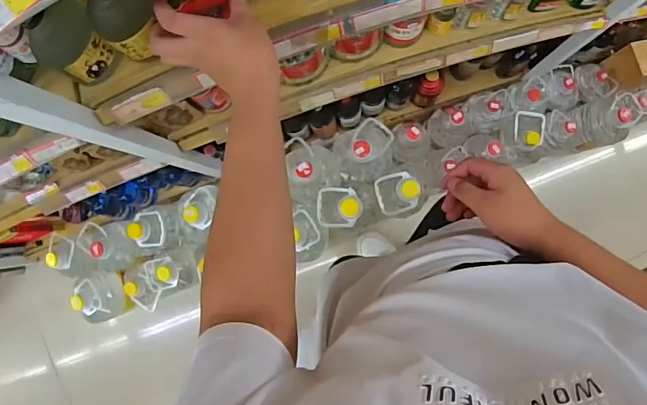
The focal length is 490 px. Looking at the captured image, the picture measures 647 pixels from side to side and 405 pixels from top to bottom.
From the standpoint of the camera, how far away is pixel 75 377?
67.54 inches

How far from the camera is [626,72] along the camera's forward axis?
1.205 m

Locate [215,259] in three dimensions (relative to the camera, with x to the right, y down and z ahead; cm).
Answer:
(-10.3, 5.3, 45.1)

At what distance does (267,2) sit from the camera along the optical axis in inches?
21.58

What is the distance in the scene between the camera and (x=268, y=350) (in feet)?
1.227

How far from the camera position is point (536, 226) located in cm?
45.4

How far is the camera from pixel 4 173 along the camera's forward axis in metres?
0.589

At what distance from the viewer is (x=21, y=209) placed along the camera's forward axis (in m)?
0.899

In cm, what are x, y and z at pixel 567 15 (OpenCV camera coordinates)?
(46.5, -37.6, 81.2)

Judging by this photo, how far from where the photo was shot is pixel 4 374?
5.585 ft

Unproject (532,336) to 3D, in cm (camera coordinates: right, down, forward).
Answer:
(13.9, 9.1, 29.6)

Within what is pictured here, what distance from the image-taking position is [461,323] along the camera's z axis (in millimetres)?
341
